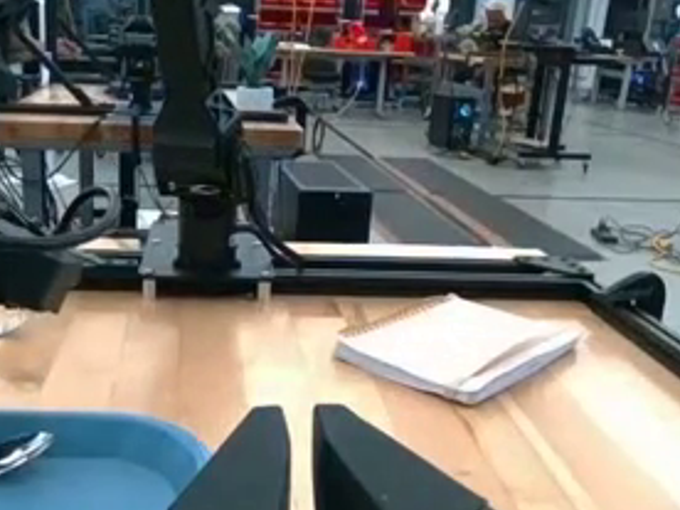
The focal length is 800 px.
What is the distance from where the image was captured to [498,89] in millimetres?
5476

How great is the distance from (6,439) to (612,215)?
4317 millimetres

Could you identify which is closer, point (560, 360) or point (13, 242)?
point (13, 242)

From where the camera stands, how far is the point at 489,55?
5.377 metres

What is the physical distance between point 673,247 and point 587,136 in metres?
1.878

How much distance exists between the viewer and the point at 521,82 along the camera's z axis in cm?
557.8

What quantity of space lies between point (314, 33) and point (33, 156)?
3592 mm

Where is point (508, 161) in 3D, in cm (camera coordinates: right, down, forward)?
(108.8, -60.9, 553.8)

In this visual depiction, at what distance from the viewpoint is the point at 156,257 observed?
77.0 cm

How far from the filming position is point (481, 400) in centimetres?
57.6

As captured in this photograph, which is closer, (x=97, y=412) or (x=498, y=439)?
(x=97, y=412)

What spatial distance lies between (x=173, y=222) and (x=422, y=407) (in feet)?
1.359

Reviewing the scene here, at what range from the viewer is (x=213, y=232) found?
75.5 centimetres

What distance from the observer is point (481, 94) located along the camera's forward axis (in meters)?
5.446

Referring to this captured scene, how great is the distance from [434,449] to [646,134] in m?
5.710

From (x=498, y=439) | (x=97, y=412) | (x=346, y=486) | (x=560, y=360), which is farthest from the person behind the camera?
(x=560, y=360)

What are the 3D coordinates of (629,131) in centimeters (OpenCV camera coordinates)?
(195.0, -83.0, 584.7)

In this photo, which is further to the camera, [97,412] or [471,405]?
[471,405]

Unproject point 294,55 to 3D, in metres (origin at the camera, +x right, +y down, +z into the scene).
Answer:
(-0.304, -1.245, 5.119)

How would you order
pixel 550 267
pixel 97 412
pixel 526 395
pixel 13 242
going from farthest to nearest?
1. pixel 550 267
2. pixel 526 395
3. pixel 97 412
4. pixel 13 242

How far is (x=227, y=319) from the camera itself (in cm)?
69.6

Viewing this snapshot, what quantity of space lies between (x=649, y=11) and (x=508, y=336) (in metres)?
5.314

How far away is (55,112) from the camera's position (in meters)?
1.990
